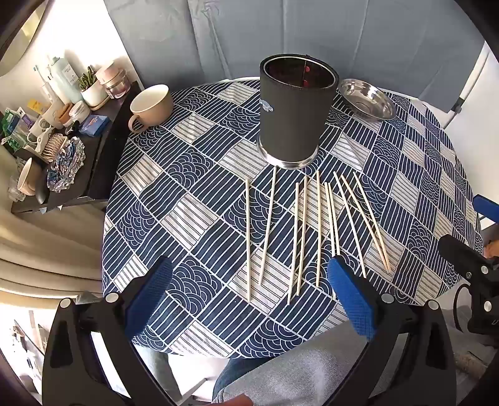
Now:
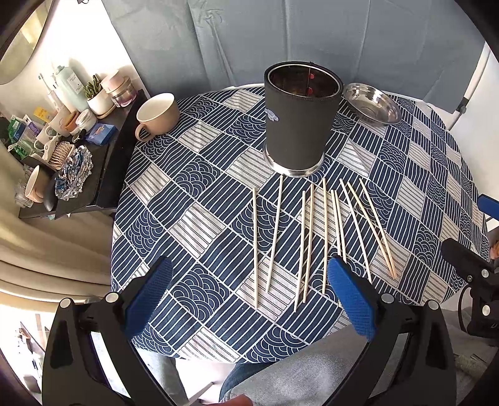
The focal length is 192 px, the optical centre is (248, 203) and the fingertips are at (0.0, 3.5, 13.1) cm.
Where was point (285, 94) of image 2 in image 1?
[281, 84]
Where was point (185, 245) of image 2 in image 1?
[177, 237]
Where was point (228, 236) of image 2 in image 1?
[220, 227]
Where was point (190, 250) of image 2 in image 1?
[181, 241]
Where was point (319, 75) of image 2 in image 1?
[315, 68]
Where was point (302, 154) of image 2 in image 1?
[297, 144]
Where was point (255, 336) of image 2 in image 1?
[249, 330]
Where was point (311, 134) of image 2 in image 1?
[305, 125]
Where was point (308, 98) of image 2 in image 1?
[304, 89]
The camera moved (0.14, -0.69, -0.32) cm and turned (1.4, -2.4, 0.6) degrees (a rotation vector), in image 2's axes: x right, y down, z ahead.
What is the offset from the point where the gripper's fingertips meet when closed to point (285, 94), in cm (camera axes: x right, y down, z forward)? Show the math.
In image 1: (281, 84)
Lens distortion: too large to triangulate
Depth by eye ≈ 19.4 cm
Right of the camera ≈ 4.3 cm
Down from the camera ≈ -12.6 cm
Offset = (right, down, depth) - fingertips = (4.3, -12.6, 19.4) - (0.0, 3.5, 13.1) = (4.3, -16.1, 6.3) cm
Between the fingers? no
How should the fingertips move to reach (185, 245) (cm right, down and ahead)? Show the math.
In image 1: (177, 237)
Lens distortion: small
Without the rotation = (177, 237) rotated by (-1.4, 2.4, -0.6) degrees = (186, 242)
Shift in y = 242 - 245 = -3 px, too small to triangulate
Depth by eye ≈ 29.7 cm
Right of the camera ≈ -10.3 cm
Down from the camera ≈ 6.9 cm
Offset = (right, down, depth) - fingertips = (-10.3, 6.9, 29.7) - (0.0, 3.5, 13.1) = (-10.3, 3.4, 16.6) cm
Between the fingers? no
